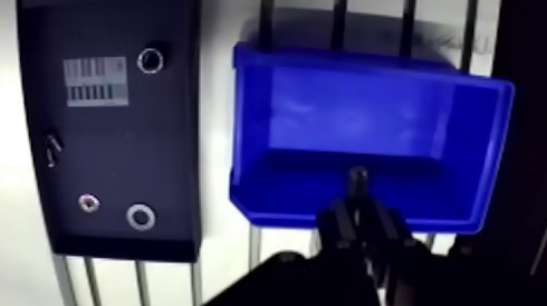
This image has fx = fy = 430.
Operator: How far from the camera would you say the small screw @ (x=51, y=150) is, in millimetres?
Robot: 303 millimetres
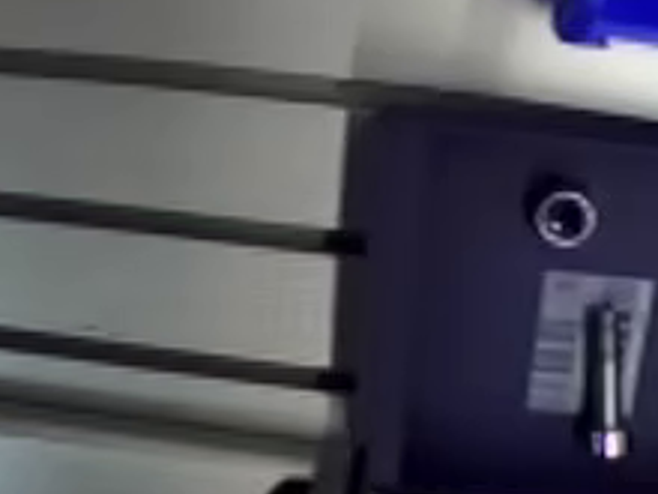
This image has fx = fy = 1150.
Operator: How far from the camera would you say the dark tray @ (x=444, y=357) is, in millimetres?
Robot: 379 millimetres
